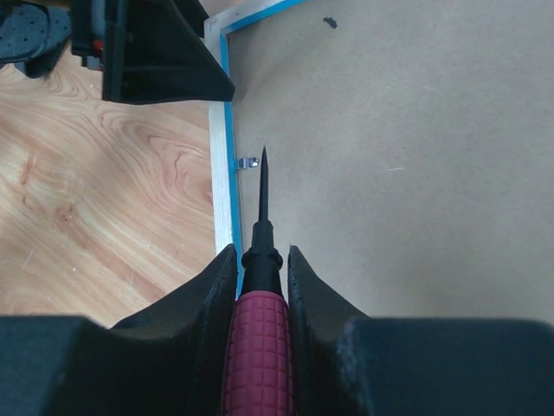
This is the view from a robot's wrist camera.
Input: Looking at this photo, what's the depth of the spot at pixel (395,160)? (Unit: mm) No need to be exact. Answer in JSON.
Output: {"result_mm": 222}
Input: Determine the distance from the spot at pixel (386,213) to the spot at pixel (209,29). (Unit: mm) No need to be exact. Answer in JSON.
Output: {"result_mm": 204}
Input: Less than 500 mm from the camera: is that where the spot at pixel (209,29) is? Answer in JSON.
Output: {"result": true}
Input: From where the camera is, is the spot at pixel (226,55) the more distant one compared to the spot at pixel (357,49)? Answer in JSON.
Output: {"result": true}
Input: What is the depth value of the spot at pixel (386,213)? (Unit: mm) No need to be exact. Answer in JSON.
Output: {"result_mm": 218}
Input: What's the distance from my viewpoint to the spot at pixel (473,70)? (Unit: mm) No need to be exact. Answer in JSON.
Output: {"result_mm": 214}
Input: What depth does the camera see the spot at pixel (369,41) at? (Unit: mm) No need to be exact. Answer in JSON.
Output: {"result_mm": 244}
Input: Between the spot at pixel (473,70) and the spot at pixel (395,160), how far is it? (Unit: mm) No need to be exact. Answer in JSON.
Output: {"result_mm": 68}
